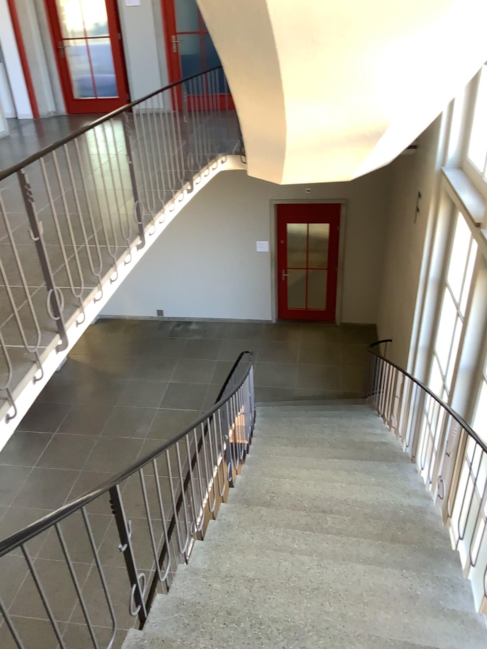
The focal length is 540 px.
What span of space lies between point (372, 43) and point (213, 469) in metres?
2.79

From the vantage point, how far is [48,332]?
2846mm

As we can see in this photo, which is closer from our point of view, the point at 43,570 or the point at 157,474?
the point at 43,570

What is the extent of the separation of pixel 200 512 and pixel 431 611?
1505mm

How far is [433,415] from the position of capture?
4.35m

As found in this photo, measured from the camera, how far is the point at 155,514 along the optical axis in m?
2.63

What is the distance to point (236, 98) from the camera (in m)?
3.70

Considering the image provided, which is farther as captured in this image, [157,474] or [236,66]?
[236,66]

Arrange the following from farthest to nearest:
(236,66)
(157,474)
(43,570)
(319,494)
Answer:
(319,494), (236,66), (157,474), (43,570)

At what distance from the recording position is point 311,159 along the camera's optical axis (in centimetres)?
487

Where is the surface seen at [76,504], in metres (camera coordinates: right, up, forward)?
(-0.57, -0.64, 1.85)

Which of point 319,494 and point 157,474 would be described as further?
point 319,494

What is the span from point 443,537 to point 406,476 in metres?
1.21

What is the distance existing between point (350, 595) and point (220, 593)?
68cm

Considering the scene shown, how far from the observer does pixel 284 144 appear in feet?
14.5

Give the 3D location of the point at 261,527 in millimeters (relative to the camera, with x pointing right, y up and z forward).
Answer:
(126, -1406, 3611)

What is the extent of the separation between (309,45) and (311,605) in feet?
9.21

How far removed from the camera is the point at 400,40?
2.64 m

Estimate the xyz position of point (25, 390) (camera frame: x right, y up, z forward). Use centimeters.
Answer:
(-106, -36, 262)

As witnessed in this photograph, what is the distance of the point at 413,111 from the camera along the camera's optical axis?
3.69 m

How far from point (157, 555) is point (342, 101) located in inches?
112

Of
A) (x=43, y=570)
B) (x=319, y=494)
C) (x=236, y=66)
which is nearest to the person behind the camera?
(x=43, y=570)

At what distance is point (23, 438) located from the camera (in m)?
2.62
